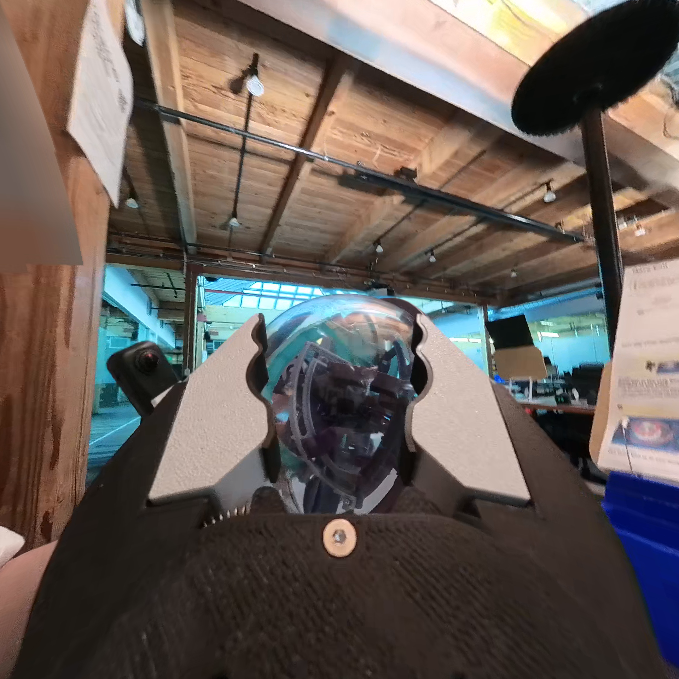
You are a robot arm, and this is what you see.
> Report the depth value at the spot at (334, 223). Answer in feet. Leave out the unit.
15.4
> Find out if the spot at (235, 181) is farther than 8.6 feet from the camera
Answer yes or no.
yes
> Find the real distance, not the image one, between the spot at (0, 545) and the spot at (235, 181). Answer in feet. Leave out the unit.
13.6
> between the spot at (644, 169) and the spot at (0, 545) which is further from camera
spot at (644, 169)
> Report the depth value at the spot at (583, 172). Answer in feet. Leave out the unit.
11.8
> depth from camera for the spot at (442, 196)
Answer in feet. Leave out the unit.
10.9
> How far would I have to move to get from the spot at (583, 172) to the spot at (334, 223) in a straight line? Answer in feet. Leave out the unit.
11.0
